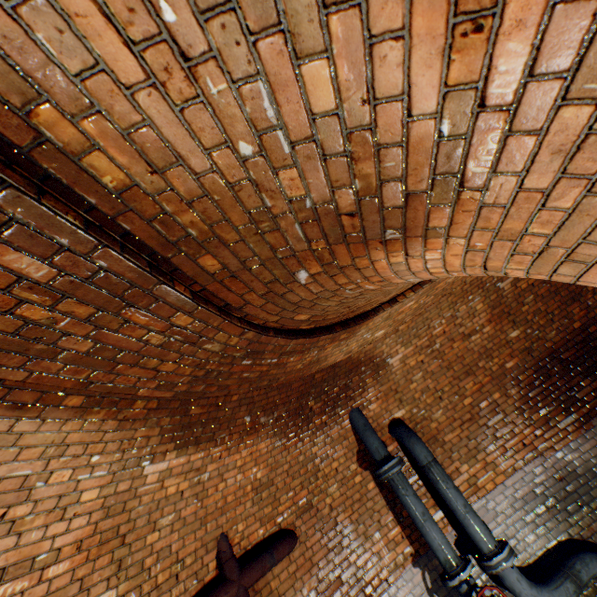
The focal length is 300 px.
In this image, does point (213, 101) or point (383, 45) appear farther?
point (213, 101)

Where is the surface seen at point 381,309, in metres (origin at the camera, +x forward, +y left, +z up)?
(3.34, -0.93, -0.12)

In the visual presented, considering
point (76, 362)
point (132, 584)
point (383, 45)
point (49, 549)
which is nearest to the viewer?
point (383, 45)

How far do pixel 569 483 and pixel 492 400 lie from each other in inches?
55.1

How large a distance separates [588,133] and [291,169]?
864 mm

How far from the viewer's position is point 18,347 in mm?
1243

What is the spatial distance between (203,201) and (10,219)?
0.59 m

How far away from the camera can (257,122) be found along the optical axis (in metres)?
0.94

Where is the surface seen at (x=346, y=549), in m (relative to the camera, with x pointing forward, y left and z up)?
(4.13, -0.67, -3.48)

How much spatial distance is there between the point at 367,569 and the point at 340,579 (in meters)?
0.43

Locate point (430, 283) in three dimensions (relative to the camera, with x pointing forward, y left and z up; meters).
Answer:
(3.44, -1.52, 0.18)

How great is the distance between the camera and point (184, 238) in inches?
53.3

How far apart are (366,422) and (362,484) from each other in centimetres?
98

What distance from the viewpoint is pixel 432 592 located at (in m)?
4.04

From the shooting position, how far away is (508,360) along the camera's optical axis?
501cm

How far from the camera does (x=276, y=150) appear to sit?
1030 mm

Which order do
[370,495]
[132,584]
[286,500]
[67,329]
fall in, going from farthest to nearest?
[370,495] > [286,500] > [132,584] > [67,329]

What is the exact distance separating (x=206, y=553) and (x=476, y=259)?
12.6 ft

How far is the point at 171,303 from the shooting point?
151 centimetres

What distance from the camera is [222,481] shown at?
3.39 meters

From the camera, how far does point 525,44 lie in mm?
680

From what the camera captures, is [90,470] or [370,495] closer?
[90,470]

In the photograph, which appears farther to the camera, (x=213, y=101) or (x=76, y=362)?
(x=76, y=362)
